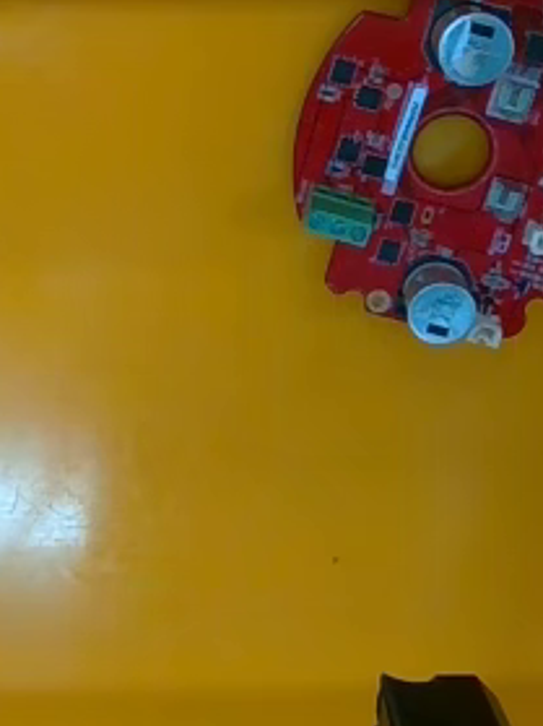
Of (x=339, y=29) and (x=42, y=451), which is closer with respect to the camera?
(x=339, y=29)

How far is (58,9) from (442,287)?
0.369 feet

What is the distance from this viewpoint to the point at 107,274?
0.861 ft

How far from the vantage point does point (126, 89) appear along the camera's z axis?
0.239m

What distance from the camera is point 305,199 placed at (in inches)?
9.92

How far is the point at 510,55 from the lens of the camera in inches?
8.83

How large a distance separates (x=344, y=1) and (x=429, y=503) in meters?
0.149

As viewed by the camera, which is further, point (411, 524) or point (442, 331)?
point (411, 524)

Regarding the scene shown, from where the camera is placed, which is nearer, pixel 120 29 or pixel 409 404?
pixel 120 29

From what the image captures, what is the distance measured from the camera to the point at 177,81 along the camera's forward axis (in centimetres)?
23.9

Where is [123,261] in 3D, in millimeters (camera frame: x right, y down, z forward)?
(-38, -26, 261)

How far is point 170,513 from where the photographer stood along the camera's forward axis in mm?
303

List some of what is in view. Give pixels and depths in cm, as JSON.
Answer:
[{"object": "circuit board", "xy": [487, 160], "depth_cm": 25.1}]

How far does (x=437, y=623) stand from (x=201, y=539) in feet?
0.264

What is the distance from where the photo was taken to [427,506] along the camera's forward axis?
0.311 m

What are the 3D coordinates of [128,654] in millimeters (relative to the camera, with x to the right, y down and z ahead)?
(-45, 90, 328)

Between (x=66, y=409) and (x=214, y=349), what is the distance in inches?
1.75

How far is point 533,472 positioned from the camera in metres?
0.309
